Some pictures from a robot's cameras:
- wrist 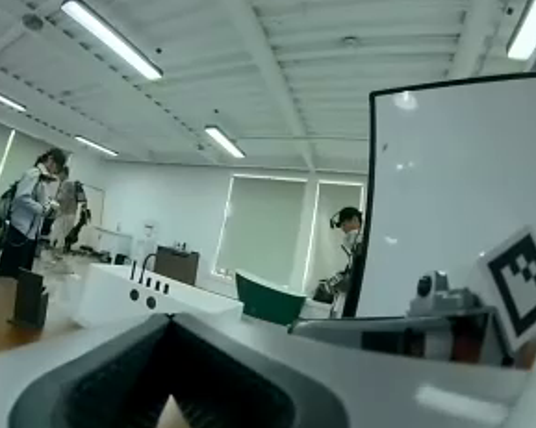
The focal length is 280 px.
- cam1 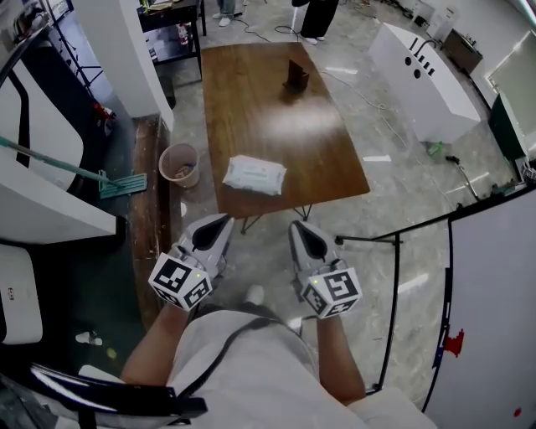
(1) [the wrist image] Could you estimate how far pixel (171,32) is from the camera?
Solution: 2.12 m
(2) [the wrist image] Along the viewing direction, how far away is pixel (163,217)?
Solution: 4.54 m
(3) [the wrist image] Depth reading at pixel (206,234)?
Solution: 4.55 m
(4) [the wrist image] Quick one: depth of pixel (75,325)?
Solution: 0.72 m
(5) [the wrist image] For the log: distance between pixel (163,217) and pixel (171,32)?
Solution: 3.13 m
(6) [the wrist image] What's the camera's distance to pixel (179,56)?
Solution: 2.47 m
